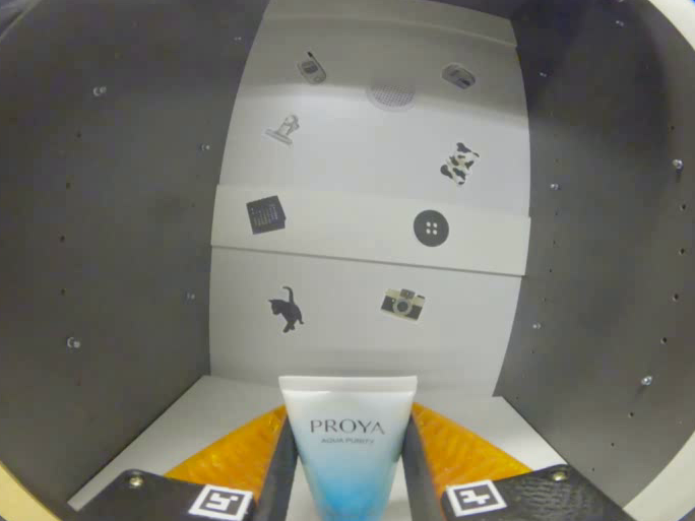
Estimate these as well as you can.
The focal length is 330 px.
> Estimate how far from the lens the pale cabinet floor @ [180, 427] is. Give it in millimeters.
222
> Estimate how far from the lens pixel [259, 243] is. Give it in millimeters.
339
> Estimate how far from the lens the pale back panel @ [368, 173] is. Give it in millimeters.
341
> Estimate how far from the lens pixel [316, 94] is. Give it in millimeters.
339
> Estimate how far from the lens pixel [406, 37] is. Give it in millimeters.
337
> Estimate how far from the lens pixel [444, 463] is. Give it in millimeters.
84
> Please tell me the depth of pixel [206, 298] as seen from the camera. Give it in millimeters.
337
